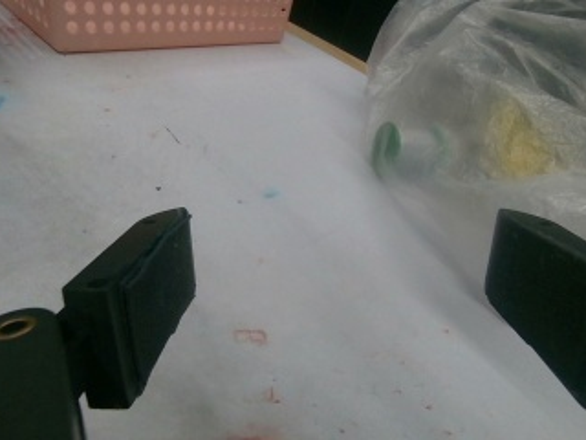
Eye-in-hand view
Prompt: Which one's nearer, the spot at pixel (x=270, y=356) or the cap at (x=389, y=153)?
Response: the spot at pixel (x=270, y=356)

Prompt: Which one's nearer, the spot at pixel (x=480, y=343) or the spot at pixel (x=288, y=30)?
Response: the spot at pixel (x=480, y=343)

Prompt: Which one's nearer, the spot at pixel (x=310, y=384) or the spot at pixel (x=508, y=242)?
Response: the spot at pixel (x=508, y=242)

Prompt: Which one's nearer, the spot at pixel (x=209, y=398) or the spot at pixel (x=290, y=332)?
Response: the spot at pixel (x=209, y=398)

